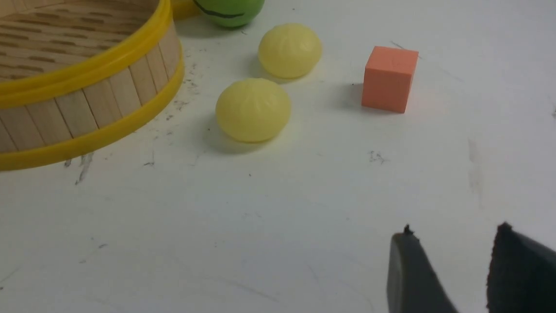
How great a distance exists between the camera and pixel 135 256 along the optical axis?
255 mm

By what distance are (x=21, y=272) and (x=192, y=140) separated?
0.450 feet

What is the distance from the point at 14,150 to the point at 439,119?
30.5cm

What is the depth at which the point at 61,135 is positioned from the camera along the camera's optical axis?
0.308m

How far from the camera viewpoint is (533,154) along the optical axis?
0.989ft

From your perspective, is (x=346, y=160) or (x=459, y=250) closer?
(x=459, y=250)

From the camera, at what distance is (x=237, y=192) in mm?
289

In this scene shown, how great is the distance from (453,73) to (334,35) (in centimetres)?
12.1

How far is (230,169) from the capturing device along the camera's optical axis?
30.4cm

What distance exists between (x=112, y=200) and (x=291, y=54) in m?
0.180

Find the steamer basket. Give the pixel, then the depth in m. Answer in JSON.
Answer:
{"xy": [83, 103], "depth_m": 0.301}

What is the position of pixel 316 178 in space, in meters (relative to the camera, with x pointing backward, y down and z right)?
(-0.294, 0.015, 0.026)

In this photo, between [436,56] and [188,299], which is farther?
[436,56]

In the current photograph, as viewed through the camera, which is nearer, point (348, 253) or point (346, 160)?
point (348, 253)

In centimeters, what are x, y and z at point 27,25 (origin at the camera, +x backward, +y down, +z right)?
(-41.5, -12.2, -23.4)

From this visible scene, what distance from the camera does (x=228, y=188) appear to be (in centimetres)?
29.1

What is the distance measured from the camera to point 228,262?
24.9cm

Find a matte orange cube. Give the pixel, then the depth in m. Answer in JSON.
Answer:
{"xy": [390, 79], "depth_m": 0.325}

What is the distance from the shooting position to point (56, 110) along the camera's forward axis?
0.967 ft
